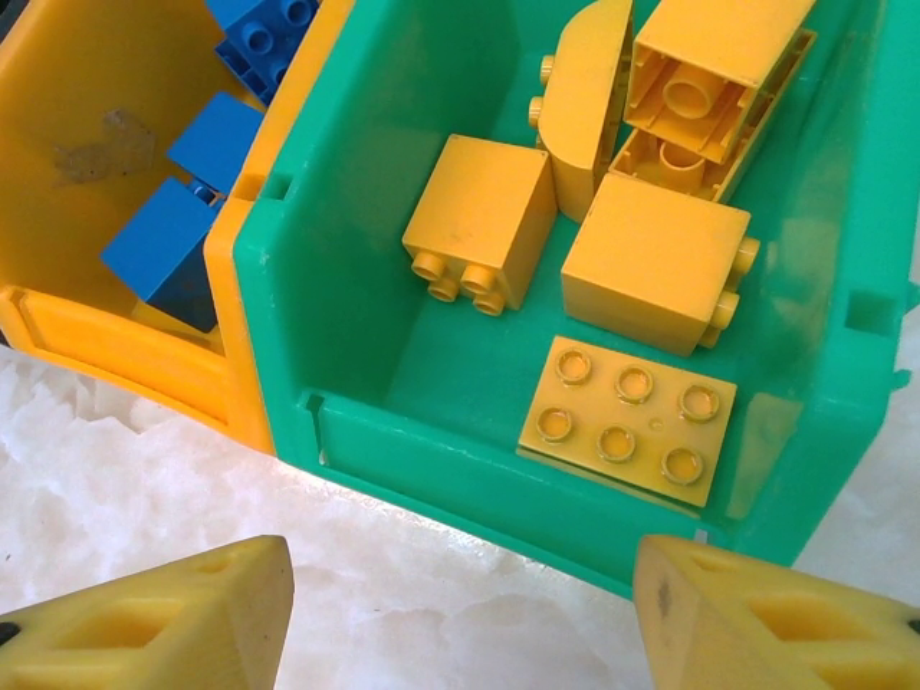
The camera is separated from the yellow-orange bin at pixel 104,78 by 7.6 inches.
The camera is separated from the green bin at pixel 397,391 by 7.2 inches.
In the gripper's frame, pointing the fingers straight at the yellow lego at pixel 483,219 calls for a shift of 0.3 inches to the right and 1.4 inches up.
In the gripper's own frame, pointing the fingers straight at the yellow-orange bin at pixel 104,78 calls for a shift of 4.9 inches to the left and 2.9 inches up.
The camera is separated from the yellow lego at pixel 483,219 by 6.3 inches.
